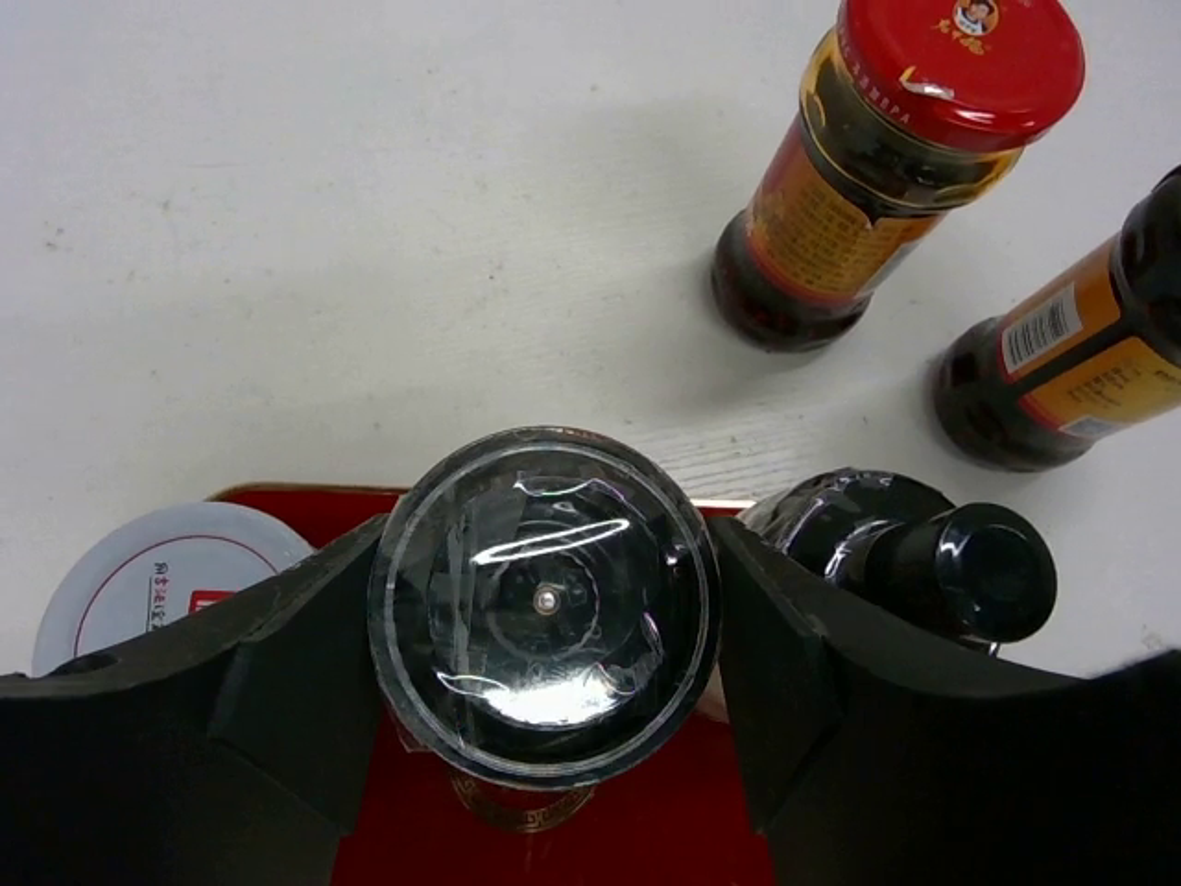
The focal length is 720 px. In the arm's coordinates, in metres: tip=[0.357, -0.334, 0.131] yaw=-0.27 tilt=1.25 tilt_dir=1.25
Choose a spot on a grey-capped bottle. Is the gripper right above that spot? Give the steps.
Grey-capped bottle: pixel (539, 619)
Spot straight below the gripper: (553, 533)
Offset right in the image: about -0.005 m
Offset up in the image: about -0.021 m
Image right, in the arm's axes = (cos(yaw), sin(yaw)) = (cos(-0.27), sin(-0.27)) = (0.964, -0.267)
Image up, in the arm's axes = (-sin(yaw), cos(yaw)) = (0.267, 0.964)
Move = offset right * image right + offset up * image up = -0.005 * (0.964, -0.267) + (-0.021) * (0.267, 0.964) = (-0.010, -0.019) m
Goal = tip + move = (0.357, -0.334) + (-0.010, -0.019) = (0.347, -0.353) m
Length of the move = sqrt((-0.010)^2 + (-0.019)^2) = 0.021 m
Lined up (within 0.02 m)? 0.021 >= 0.02, so no
